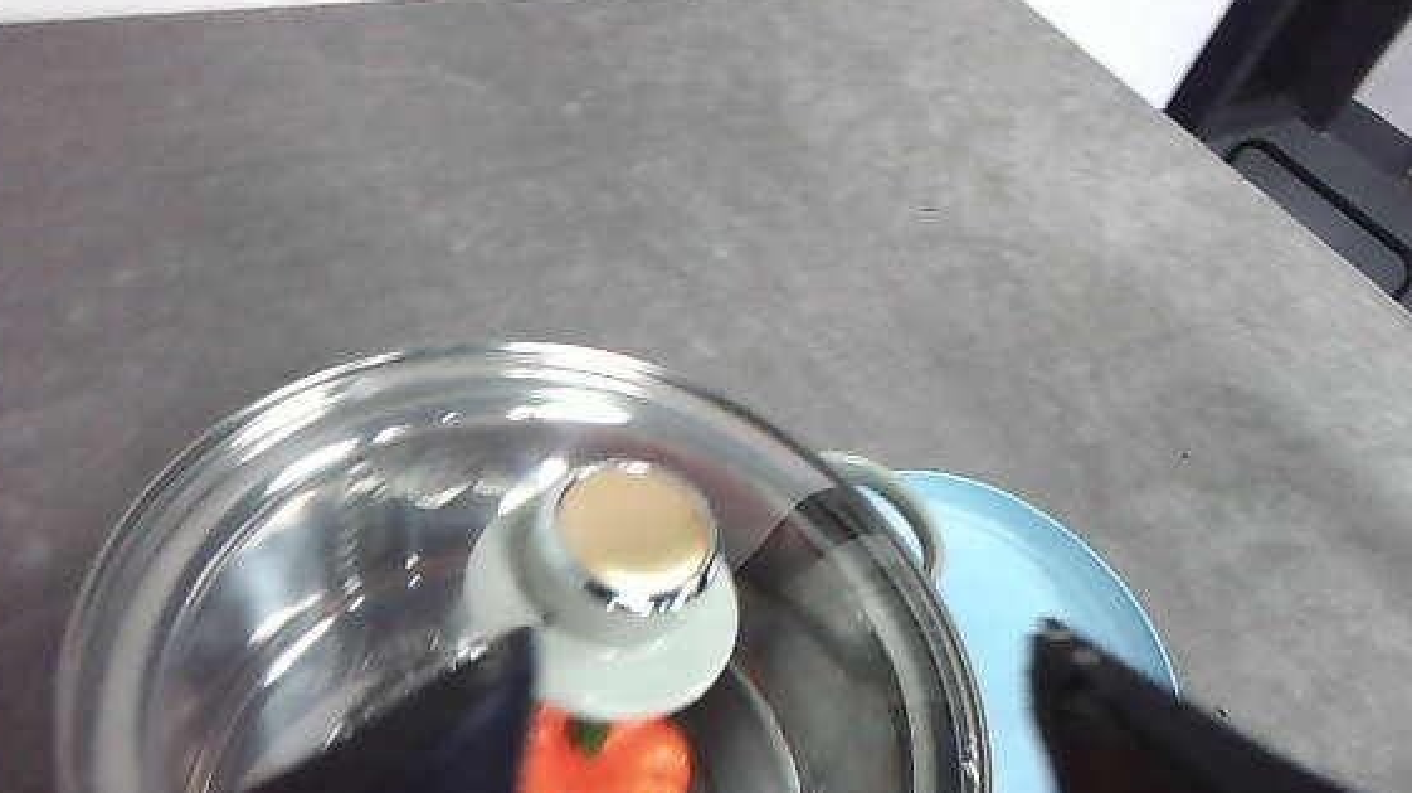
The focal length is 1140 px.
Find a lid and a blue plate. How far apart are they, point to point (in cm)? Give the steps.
Lid: pixel (411, 504), depth ≈ 37.6 cm
Blue plate: pixel (1015, 572), depth ≈ 58.1 cm
Difference in the image plane ≈ 24.4 cm
Depth difference = 58.1 − 37.6 = 20.5 cm
Distance = √(difference in the image plane² + depth difference²) = √(24.4² + 20.5²) = 31.9 cm
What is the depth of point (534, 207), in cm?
65.9
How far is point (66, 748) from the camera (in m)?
0.26
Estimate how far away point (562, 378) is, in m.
0.40
